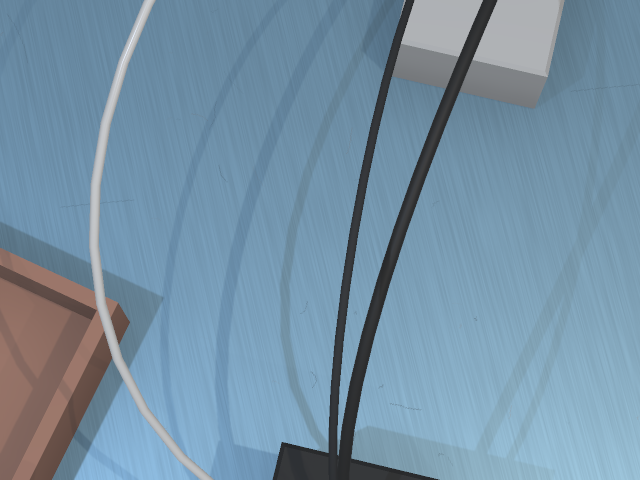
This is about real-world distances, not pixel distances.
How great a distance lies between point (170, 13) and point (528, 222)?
0.219 meters

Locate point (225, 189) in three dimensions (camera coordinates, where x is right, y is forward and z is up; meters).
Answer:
(-0.049, 0.910, 0.026)

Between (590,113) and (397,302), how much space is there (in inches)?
5.66

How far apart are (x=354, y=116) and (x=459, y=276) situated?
0.101m

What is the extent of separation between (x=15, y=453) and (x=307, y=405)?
0.148 metres

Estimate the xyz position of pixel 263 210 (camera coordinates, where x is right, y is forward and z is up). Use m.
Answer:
(-0.029, 0.908, 0.015)

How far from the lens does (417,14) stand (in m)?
0.870

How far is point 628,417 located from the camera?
2.904 feet

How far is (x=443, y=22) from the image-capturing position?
2.852 feet

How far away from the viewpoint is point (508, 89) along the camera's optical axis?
0.898m

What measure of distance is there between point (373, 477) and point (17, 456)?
0.674 ft

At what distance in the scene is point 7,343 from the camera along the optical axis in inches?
35.02

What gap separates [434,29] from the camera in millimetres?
868

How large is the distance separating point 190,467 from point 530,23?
0.959 feet

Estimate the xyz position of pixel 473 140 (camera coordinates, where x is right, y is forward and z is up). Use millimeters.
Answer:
(80, 916, 52)

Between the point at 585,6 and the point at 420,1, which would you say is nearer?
the point at 420,1

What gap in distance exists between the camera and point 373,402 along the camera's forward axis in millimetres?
887

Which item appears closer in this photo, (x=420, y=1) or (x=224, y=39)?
(x=420, y=1)

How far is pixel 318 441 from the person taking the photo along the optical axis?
88.2 centimetres

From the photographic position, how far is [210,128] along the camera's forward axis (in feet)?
3.010
